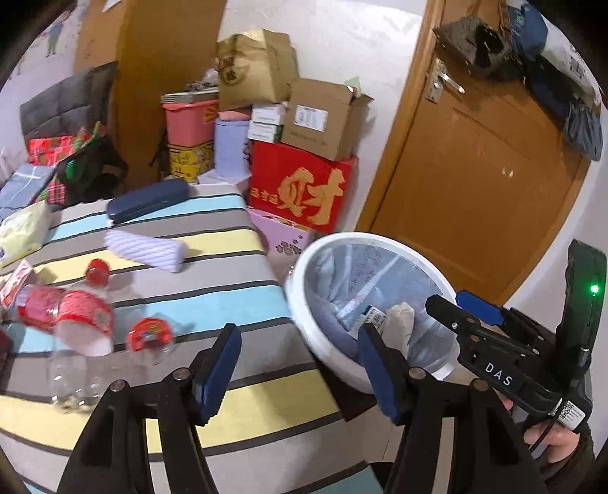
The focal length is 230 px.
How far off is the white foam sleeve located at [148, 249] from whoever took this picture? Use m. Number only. 0.213
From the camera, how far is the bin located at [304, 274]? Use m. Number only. 0.263
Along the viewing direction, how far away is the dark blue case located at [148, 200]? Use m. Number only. 0.291
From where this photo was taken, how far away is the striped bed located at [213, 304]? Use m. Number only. 0.215
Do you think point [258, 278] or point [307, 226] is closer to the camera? point [258, 278]
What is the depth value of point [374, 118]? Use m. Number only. 0.729
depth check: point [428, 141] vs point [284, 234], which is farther point [284, 234]
